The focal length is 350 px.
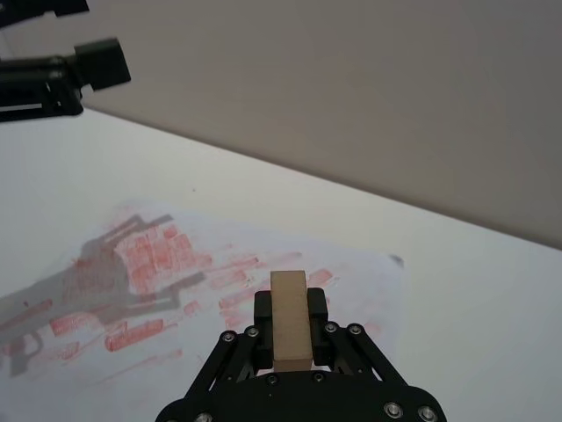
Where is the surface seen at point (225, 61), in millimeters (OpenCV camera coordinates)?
(-60, -163, 374)

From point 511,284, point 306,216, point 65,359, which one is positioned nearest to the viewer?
point 65,359

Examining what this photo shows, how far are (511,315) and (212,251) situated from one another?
245mm

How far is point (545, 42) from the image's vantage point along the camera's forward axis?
0.754ft

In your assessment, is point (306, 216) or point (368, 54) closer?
point (368, 54)

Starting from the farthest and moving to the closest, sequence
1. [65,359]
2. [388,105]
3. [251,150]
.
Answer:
[251,150] → [388,105] → [65,359]

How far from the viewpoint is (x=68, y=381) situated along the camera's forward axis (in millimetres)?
235

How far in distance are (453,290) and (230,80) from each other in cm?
30.6

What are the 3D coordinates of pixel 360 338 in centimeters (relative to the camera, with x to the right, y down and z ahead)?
(3.3, 5.3, 14.3)

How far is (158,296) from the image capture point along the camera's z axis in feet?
0.923

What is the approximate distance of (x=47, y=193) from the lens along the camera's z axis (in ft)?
1.251

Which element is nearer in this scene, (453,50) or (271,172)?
(453,50)

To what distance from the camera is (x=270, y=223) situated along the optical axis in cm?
33.7

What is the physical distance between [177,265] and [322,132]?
0.196m

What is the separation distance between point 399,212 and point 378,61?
0.141m

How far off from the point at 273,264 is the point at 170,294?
0.291ft

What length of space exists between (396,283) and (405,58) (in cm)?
18.3

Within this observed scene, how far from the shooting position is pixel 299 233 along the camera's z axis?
327mm

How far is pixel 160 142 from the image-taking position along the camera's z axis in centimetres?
44.7

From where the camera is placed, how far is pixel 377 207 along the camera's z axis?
1.144 ft

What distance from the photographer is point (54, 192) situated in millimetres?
382

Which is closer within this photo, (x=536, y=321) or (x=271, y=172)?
(x=536, y=321)

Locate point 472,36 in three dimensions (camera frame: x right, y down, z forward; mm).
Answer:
(139, -127, 248)
